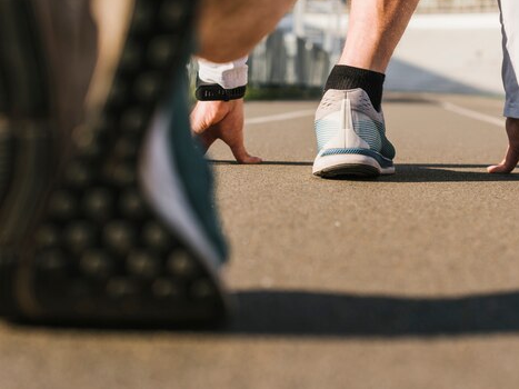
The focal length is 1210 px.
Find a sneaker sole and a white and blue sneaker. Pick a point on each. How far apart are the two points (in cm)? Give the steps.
Sneaker sole: pixel (349, 167), depth ≈ 148.9 cm
White and blue sneaker: pixel (351, 137), depth ≈ 150.0 cm
Offset across the image ≈ 3.7 cm
Depth offset = 150.0 - 148.9 = 1.1 cm
Total distance = sqrt(offset across the image^2 + depth offset^2) = sqrt(3.7^2 + 1.1^2) = 3.9 cm
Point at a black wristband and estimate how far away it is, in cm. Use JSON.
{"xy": [219, 92], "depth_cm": 167.7}
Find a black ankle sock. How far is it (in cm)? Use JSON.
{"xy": [357, 81], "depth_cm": 154.7}
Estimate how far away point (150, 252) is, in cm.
89.4
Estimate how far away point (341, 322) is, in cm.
94.9
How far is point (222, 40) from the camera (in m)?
1.04
